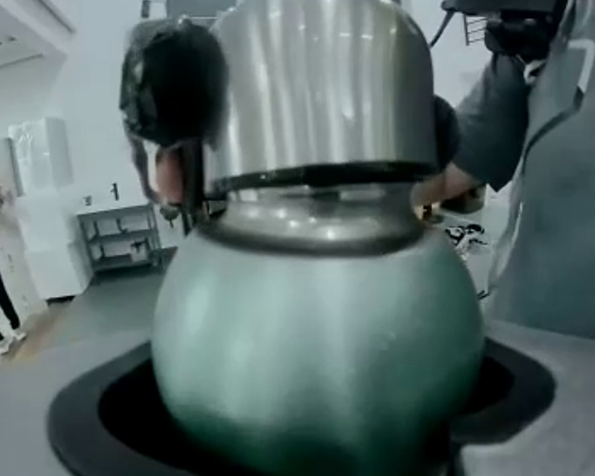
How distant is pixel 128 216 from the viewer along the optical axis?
2661mm

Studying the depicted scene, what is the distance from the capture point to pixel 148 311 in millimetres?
2058

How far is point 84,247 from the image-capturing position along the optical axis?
2.393 m

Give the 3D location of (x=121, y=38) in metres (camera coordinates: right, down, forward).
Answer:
(-2.010, -2.117, 2.025)

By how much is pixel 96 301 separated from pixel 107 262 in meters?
0.579

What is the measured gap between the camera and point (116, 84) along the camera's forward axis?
219.3 cm

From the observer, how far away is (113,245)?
2.682 meters

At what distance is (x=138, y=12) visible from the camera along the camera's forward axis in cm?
197.8

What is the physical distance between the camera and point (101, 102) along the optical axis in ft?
7.217

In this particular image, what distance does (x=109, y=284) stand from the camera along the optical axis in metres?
2.431

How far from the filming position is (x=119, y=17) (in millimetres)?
1922

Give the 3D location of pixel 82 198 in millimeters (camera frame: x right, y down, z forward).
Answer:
(-2405, -366, 2405)

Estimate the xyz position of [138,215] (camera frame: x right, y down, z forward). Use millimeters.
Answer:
(-1819, -220, 2705)
